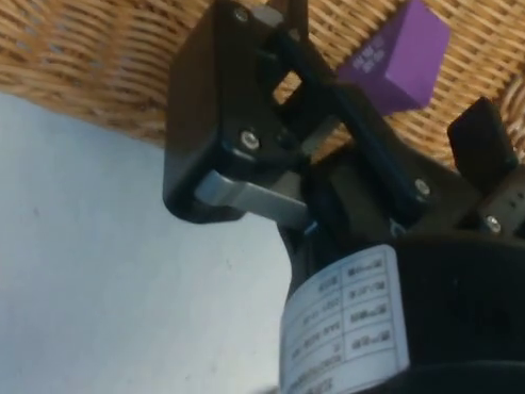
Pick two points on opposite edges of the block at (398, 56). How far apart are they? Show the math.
True span ≈ 3.7 cm
Edges: (375, 33), (433, 91)
Apparent span = √((433 - 375)² + (91 - 33)²) = 82 px
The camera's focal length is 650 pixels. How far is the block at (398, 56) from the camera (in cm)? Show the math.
Distance from the camera = focal length × true span / apparent span = 650 × 3.7 / 82 = 29.3 cm
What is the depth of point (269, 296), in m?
0.38
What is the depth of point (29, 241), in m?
0.32
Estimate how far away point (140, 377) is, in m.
0.39
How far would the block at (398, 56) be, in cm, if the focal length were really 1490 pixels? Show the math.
Distance from the camera = focal length × true span / apparent span = 1490 × 3.7 / 82 = 67.2 cm
